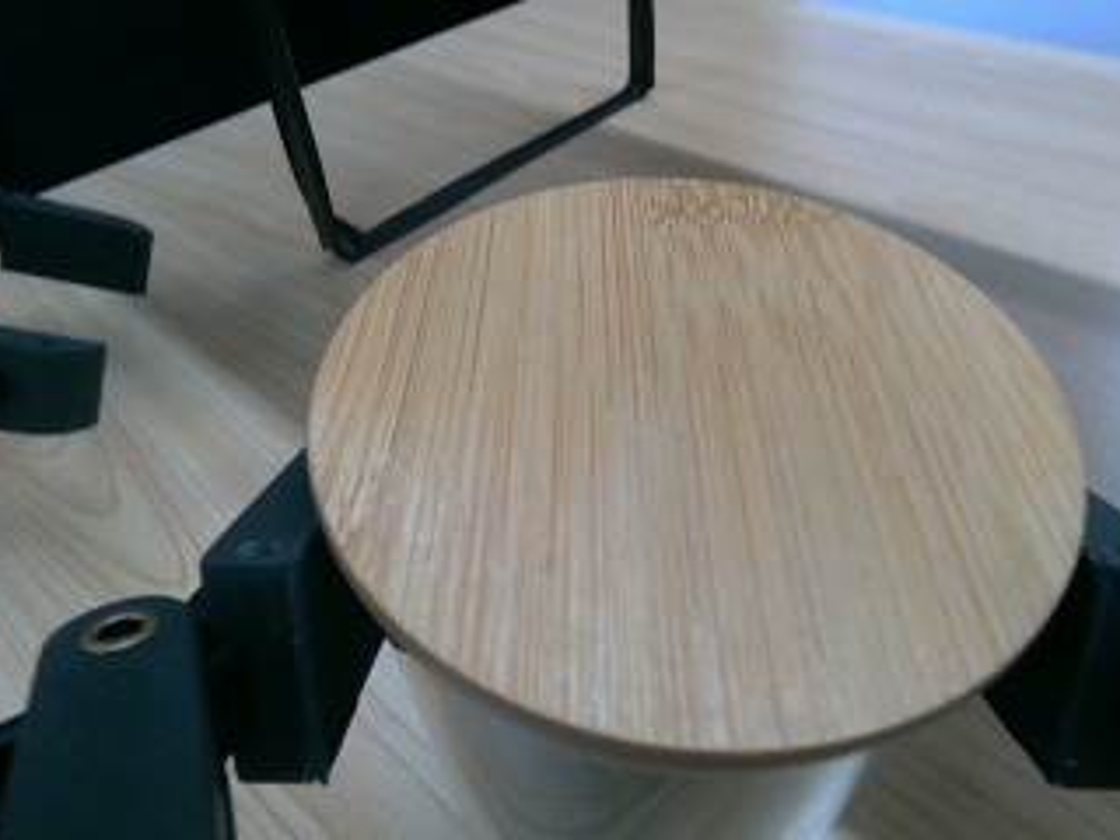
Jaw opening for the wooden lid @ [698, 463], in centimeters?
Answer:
5.5 centimeters
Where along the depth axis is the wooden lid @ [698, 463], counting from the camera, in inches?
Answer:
2.1 inches
